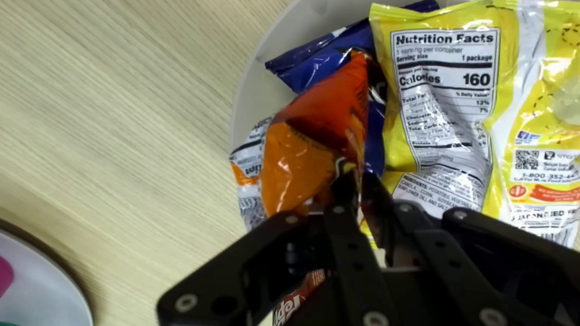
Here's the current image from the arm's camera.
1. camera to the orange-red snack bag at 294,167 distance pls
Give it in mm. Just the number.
130
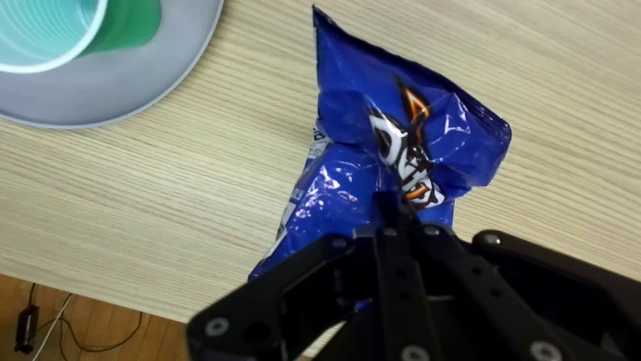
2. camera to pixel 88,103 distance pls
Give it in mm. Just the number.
290
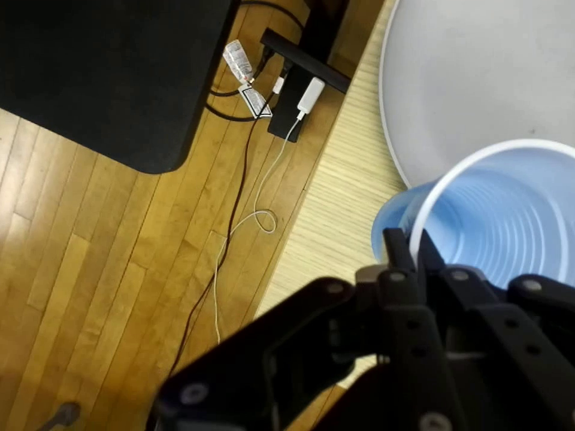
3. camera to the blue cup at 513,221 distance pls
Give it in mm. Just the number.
213
